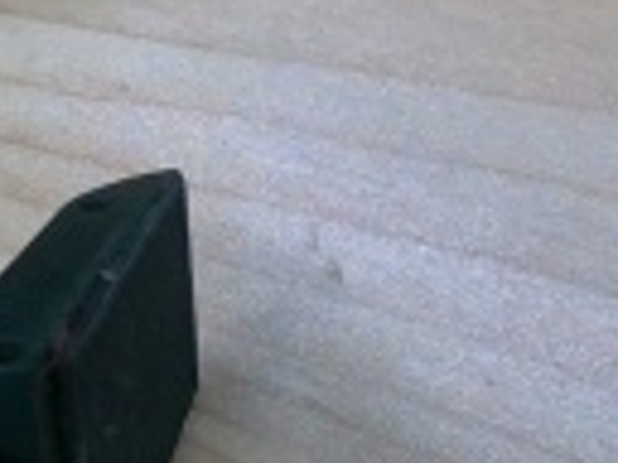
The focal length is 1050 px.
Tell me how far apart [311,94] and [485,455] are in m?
0.047

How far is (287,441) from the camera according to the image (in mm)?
106

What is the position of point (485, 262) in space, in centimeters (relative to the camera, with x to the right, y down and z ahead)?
(1.9, 0.3, 11.2)

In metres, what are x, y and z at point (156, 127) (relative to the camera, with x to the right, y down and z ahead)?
(-0.017, -0.012, 0.125)

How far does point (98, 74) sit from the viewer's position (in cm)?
12.9

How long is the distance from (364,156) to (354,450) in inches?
1.34

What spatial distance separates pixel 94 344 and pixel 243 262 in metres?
0.045

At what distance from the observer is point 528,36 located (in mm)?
125

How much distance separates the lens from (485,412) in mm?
105

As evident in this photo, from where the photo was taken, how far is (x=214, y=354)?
0.365ft

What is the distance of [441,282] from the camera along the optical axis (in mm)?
112

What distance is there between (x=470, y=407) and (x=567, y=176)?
0.096ft

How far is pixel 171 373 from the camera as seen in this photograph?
0.090 meters

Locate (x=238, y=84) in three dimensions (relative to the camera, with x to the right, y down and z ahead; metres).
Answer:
(-0.008, -0.018, 0.127)

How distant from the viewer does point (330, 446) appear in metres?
0.105

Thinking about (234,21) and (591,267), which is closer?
(591,267)

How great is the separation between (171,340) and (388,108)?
0.046 metres

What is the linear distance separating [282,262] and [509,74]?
0.035 m

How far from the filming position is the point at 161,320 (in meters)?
0.087
